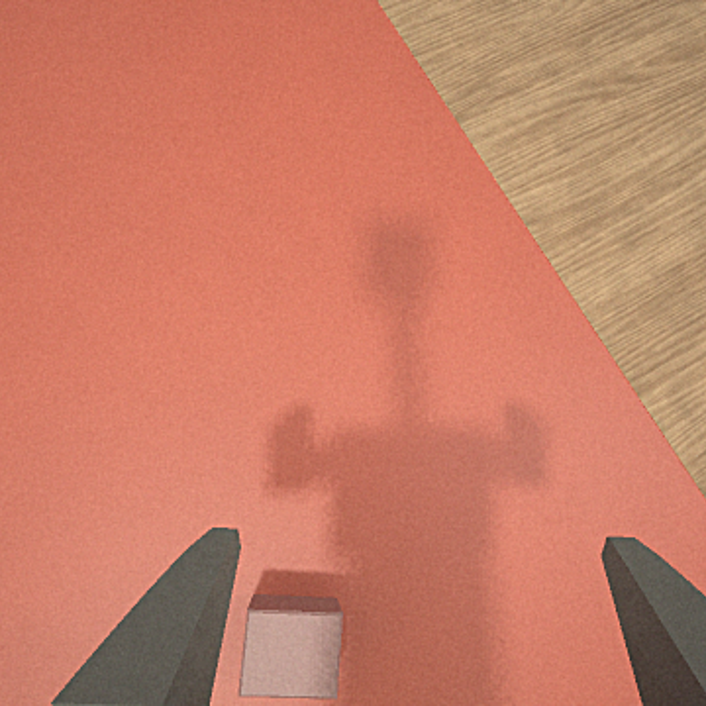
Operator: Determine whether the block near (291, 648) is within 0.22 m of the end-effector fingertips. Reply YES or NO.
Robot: YES
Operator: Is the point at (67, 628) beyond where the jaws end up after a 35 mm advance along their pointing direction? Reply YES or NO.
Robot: YES
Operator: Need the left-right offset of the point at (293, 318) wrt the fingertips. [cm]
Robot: 5.9 cm left, more or less.
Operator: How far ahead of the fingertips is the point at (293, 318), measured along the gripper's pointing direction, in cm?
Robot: That'd be 17.9 cm.
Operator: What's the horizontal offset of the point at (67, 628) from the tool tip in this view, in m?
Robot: Something like 0.154 m left.
